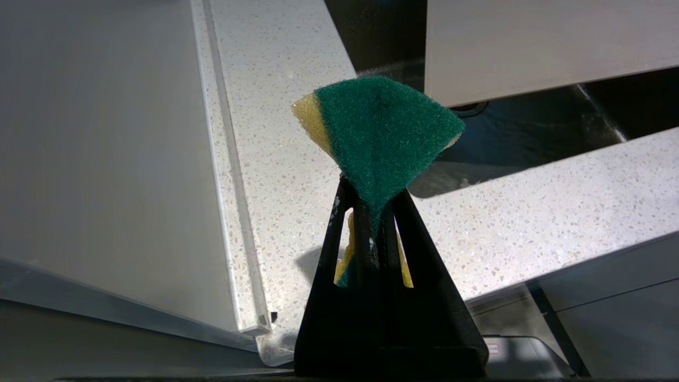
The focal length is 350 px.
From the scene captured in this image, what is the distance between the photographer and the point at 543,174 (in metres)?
0.340

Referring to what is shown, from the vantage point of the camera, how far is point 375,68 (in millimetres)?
708

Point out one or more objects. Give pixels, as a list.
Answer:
- board (530, 42)
- green-and-yellow scouring sponge (379, 128)

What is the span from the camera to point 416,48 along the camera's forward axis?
0.697 metres
